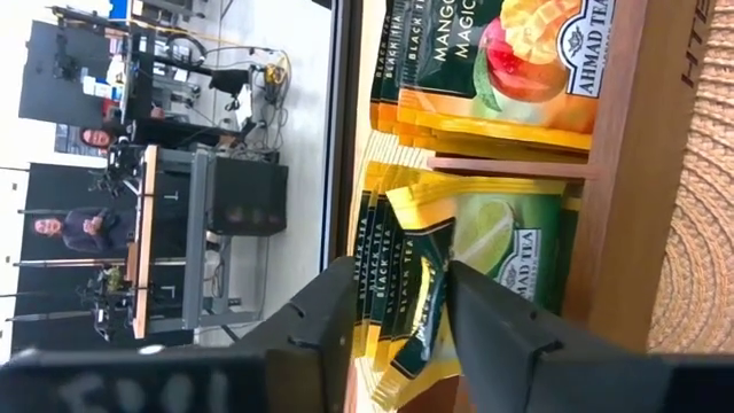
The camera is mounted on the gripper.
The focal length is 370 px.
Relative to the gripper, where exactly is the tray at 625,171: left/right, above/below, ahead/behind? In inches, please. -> 2.4 to the right, then 1.2 up, then 0.2 forward
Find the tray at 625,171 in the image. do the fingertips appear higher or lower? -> lower
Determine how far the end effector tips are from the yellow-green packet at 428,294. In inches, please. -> 0.4
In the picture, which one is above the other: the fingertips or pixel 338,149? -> pixel 338,149
